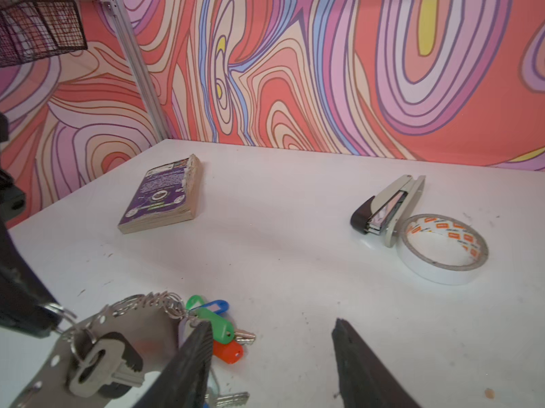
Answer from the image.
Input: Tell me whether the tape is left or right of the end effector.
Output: For the tape, it's right.
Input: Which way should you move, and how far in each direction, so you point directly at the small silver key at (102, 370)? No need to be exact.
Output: Slide 3 in to the left and 1 in down.
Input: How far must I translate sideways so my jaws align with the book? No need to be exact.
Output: About 8 in to the left, I think.
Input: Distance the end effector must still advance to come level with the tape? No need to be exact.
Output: 7 in ahead.
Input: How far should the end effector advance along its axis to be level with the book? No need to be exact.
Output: 13 in forward.
